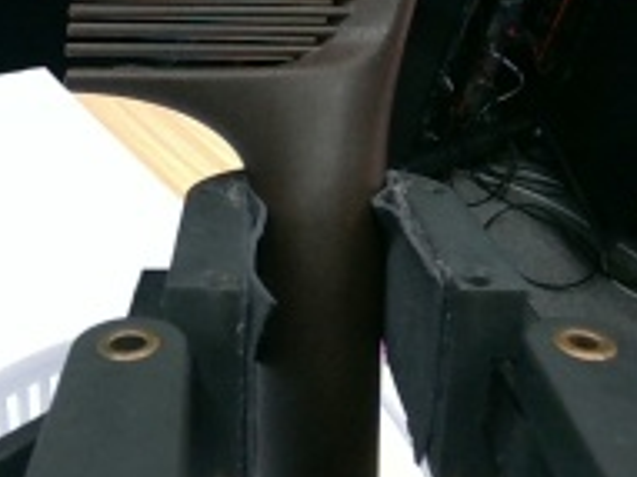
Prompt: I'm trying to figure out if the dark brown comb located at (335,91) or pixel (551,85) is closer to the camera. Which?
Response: dark brown comb located at (335,91)

